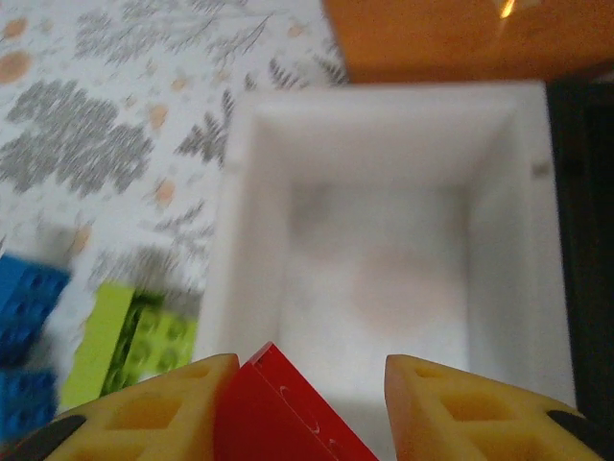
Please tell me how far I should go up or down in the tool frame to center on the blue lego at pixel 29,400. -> The up/down offset of the blue lego at pixel 29,400 from the tool axis, in the tool frame, is 9.2 cm down.
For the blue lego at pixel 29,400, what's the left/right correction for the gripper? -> Taken left-right from the claw, the blue lego at pixel 29,400 is located 14.9 cm to the left.
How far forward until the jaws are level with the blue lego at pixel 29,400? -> Counting only the direction the gripper points, the blue lego at pixel 29,400 is ahead of the jaw tips by 7.1 cm.
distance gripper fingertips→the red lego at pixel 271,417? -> From the end effector fingertips to the red lego at pixel 271,417 it is 2.1 cm.
